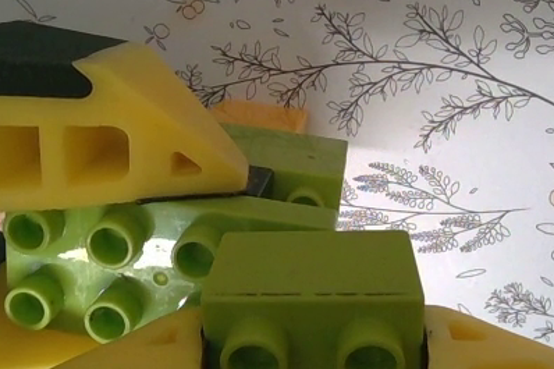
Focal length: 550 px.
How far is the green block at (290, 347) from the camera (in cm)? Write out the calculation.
True size ≈ 3.1 cm
Endpoints: (206, 347), (423, 347)
Size in the image = 423 − 206 = 217 px
Distance from the camera = focal length × true size ÷ size in the image = 550 × 3.1 ÷ 217 = 7.9 cm
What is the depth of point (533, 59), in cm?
18.8
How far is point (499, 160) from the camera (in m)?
0.197
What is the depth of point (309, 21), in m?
0.194
